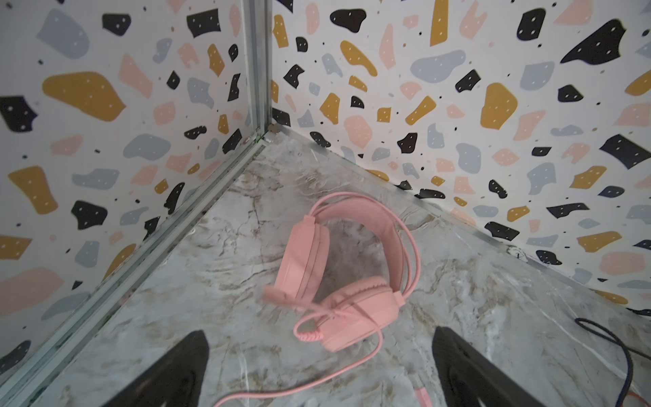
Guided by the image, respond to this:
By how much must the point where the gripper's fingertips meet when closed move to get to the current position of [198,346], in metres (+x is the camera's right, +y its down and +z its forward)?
(-0.051, 0.001, 0.002)

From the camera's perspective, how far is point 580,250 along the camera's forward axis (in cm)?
40.7

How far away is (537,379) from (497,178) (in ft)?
0.923

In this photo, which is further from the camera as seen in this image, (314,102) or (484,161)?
(314,102)

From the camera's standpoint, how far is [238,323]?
293 mm

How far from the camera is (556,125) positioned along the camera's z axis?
0.301 m

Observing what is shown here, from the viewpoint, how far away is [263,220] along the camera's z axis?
36.7 cm

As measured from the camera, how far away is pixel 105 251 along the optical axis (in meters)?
0.311

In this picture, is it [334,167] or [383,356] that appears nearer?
[383,356]

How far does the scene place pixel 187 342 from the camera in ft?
0.312

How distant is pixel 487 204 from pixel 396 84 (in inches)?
10.46

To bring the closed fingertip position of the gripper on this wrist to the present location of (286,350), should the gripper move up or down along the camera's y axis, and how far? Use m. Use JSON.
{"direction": "down", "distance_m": 0.109}

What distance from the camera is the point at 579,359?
1.163 ft

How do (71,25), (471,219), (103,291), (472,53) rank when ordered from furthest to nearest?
1. (471,219)
2. (103,291)
3. (472,53)
4. (71,25)

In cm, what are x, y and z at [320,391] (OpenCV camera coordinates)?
(-0.1, 19.8, 27.4)

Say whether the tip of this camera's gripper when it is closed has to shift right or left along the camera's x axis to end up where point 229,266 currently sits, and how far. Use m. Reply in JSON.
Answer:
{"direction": "left", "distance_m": 0.130}

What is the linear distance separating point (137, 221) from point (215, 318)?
183 mm

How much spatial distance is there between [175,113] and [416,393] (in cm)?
47.1

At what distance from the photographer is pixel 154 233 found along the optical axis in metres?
0.373

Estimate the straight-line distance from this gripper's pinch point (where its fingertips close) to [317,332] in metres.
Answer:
0.164

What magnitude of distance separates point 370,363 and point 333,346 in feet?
0.292

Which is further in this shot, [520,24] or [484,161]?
[484,161]

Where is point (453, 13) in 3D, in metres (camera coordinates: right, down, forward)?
(0.154, -0.219, 0.268)

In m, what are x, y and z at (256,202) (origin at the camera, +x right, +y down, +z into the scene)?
(-0.107, -0.017, 0.380)

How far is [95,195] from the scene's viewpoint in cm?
26.9

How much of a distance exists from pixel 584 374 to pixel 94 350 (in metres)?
0.661

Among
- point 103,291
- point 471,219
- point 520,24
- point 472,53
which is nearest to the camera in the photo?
point 520,24
